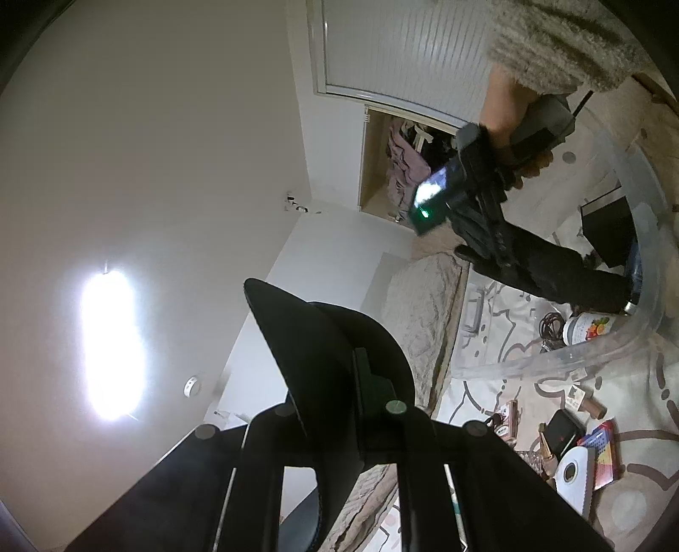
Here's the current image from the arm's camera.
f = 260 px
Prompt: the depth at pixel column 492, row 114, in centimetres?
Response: Approx. 17.2 centimetres.

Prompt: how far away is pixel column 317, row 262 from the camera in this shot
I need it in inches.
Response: Approx. 61.5 inches.

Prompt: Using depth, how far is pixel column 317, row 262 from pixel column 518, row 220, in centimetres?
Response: Approx. 114.6 centimetres.

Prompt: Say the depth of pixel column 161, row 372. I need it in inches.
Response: Approx. 32.5 inches.

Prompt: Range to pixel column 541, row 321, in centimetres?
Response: Approx. 38.4 centimetres.

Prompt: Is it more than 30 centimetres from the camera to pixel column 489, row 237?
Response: No.

